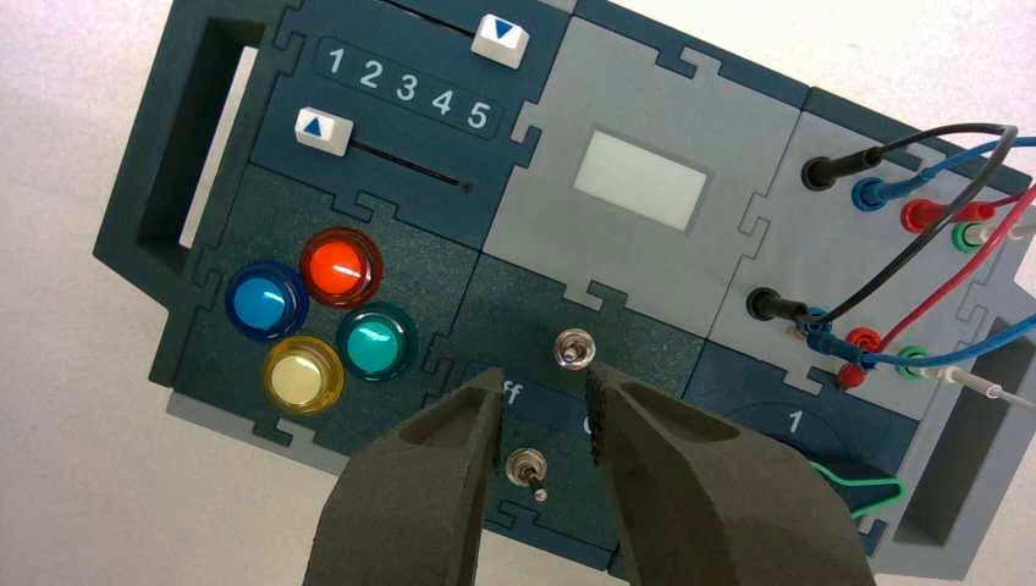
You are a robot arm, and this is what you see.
Operator: How much is the width of the white display?
(a) 2.5 centimetres (b) 0.6 centimetres (c) 0.3 centimetres (d) 1.2 centimetres
Robot: (a) 2.5 centimetres
Operator: Looking at this photo, what's the depth of the white display?
(a) 10.5 centimetres (b) 5.2 centimetres (c) 2.6 centimetres (d) 21.0 centimetres
Robot: (d) 21.0 centimetres
Operator: How long is the white display in actual size?
(a) 9.8 centimetres (b) 4.9 centimetres
Robot: (b) 4.9 centimetres
